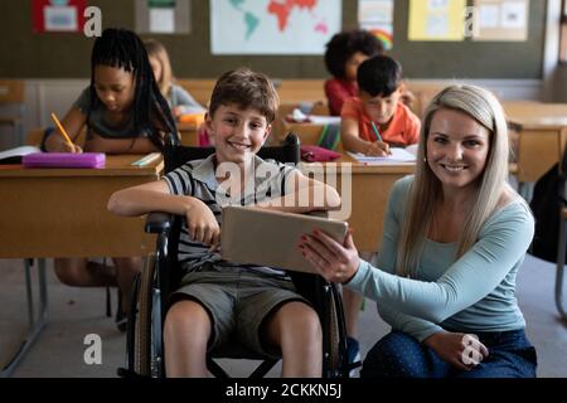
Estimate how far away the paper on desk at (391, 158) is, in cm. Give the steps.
Opposite edges: (351, 157), (414, 154)
Actual size parallel to the image plane ≈ 20.2 cm
Size in pixels = √((414 - 351)² + (157 - 154)²) = 63 px
Focal length ≈ 740 px
Distance from the camera = focal length × actual size / size in pixels = 740 × 20.2 / 63 = 237.3 cm
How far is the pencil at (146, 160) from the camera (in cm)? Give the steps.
Opposite edges: (134, 166), (160, 153)
Actual size parallel to the image plane ≈ 8.8 cm
Size in pixels = √((160 - 134)² + (166 - 153)²) = 29 px
Distance from the camera = focal length × actual size / size in pixels = 740 × 8.8 / 29 = 224.6 cm
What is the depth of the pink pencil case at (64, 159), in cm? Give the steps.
Opposite edges: (22, 159), (105, 160)
Actual size parallel to the image plane ≈ 24.0 cm
Size in pixels = √((105 - 22)² + (160 - 159)²) = 83 px
Distance from the camera = focal length × actual size / size in pixels = 740 × 24.0 / 83 = 214.0 cm
